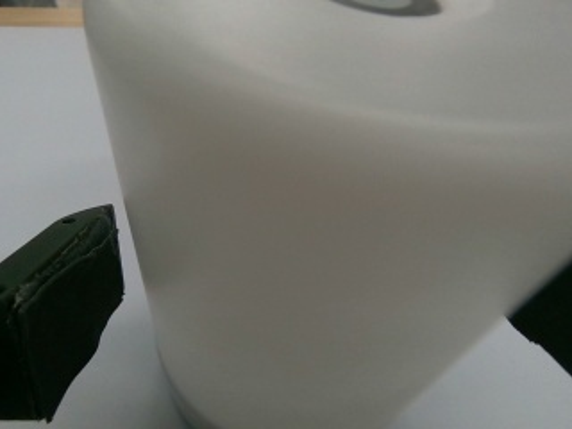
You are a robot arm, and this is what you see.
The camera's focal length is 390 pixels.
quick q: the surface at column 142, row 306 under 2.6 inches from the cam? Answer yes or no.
no
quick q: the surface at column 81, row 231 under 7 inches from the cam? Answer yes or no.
yes
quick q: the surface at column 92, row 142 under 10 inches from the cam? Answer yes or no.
yes
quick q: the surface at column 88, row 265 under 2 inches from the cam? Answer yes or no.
no
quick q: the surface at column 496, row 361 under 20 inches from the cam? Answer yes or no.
yes
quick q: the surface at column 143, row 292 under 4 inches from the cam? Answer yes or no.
no
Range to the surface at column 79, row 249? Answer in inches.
It's roughly 2.9 inches from the lens.
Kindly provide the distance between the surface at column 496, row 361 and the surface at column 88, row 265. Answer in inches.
Straight line: 6.1 inches.
